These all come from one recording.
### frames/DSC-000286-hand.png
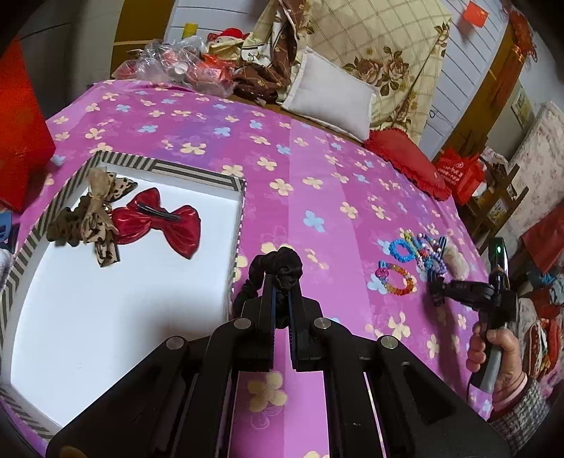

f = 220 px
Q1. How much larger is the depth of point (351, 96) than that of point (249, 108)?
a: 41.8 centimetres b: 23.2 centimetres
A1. b

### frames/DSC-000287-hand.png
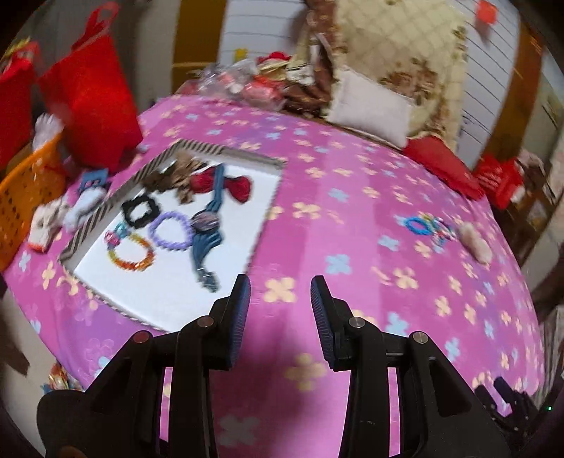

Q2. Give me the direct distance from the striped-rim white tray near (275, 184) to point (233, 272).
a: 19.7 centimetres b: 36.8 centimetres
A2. a

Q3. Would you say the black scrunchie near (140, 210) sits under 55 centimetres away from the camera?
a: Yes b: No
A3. a

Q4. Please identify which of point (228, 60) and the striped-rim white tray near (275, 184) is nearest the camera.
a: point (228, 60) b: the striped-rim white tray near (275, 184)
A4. b

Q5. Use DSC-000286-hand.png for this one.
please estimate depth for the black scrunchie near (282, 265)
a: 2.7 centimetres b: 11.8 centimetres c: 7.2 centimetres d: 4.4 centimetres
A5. b

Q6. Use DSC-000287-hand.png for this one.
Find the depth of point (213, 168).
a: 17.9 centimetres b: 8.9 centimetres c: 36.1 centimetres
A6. c

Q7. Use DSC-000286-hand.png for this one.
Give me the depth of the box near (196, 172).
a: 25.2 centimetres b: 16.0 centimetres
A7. a

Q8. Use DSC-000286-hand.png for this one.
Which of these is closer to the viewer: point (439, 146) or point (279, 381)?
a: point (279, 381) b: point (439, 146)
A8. a

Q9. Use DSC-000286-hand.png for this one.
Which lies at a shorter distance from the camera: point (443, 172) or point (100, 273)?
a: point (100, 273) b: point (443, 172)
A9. a

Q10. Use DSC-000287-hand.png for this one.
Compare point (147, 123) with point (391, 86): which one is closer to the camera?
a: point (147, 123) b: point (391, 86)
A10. a

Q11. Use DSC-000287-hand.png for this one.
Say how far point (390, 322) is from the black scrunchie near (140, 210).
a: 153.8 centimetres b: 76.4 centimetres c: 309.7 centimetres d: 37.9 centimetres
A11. d

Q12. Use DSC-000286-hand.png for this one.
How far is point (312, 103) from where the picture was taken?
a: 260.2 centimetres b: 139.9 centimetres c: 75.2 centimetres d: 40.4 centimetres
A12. c

